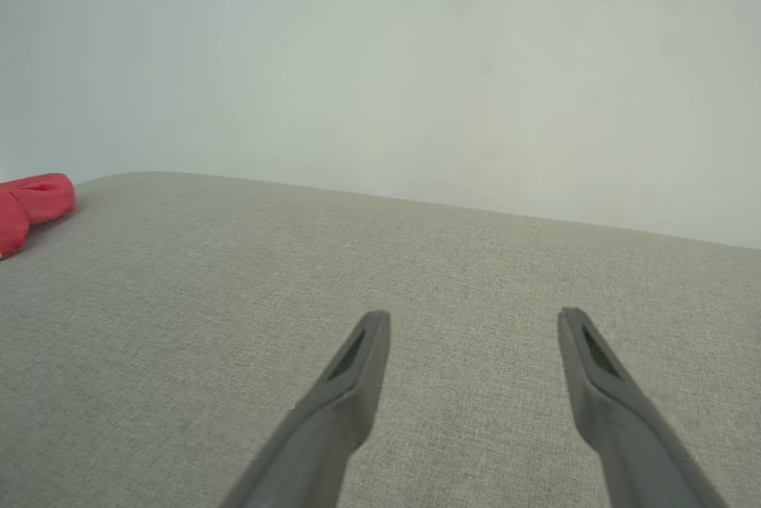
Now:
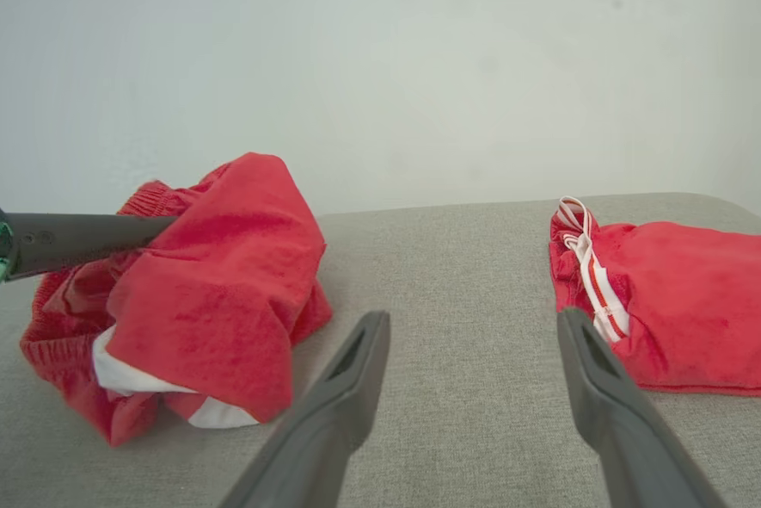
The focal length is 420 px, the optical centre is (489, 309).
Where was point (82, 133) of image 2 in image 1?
[290, 89]
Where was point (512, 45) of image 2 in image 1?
[745, 68]
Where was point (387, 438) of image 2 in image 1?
out of view
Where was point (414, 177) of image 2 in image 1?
[590, 191]
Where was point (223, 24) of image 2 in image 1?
[445, 4]
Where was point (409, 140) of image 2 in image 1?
[597, 151]
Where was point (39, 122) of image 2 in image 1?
[256, 71]
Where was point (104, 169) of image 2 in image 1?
[300, 125]
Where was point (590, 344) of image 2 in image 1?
on the gripper
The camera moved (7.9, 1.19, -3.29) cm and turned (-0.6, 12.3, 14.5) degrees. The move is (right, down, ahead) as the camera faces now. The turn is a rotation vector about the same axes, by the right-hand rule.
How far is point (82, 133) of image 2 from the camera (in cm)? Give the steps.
Match in image 1: (290, 89)
Lens distortion: too large to triangulate
Estimated depth ≈ 55.2 cm
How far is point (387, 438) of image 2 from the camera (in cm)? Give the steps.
Match in image 1: out of view, so can't triangulate
Estimated depth ≈ 21.4 cm
